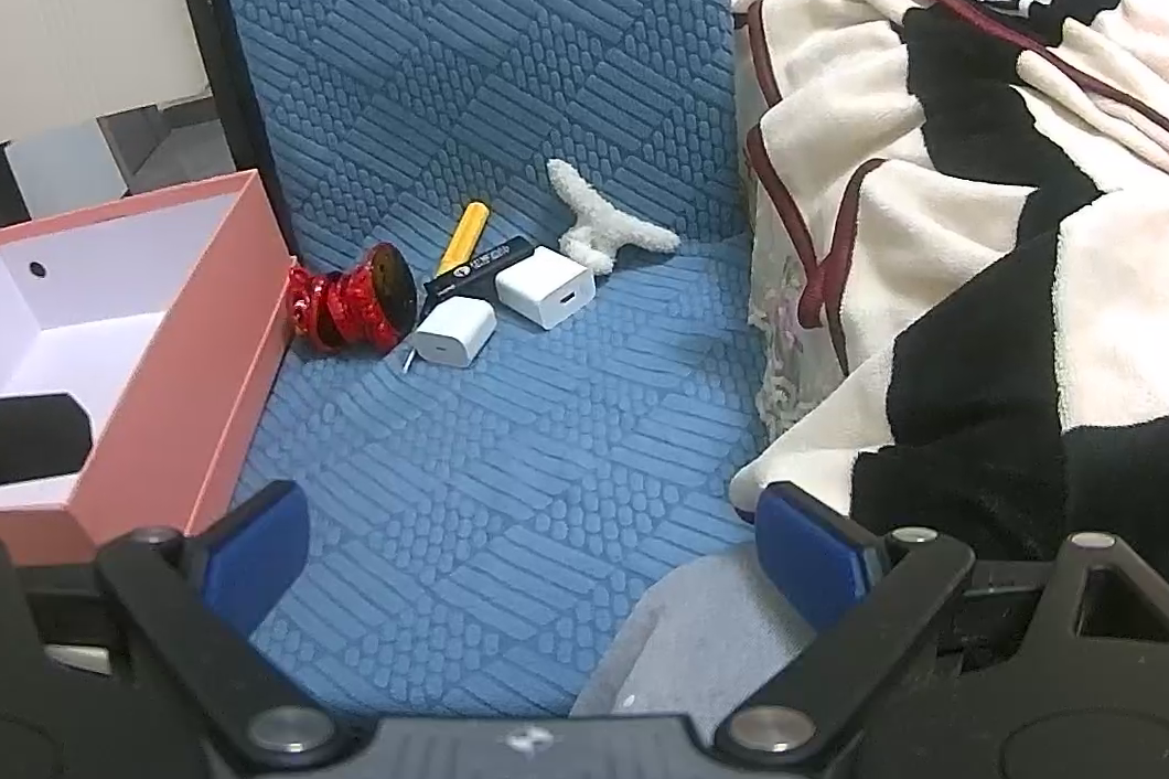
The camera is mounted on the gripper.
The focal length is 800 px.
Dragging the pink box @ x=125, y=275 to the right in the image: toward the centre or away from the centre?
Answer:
toward the centre
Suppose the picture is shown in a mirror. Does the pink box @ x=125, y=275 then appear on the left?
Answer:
no
